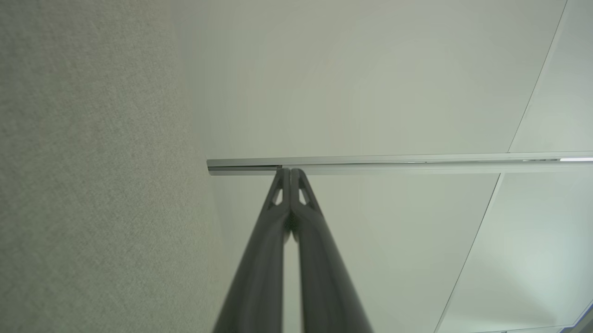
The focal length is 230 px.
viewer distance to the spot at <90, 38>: 17.2 cm
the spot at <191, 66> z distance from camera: 61.4 cm
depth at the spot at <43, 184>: 13.6 cm
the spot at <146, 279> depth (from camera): 22.6 cm
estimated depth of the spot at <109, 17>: 19.2 cm
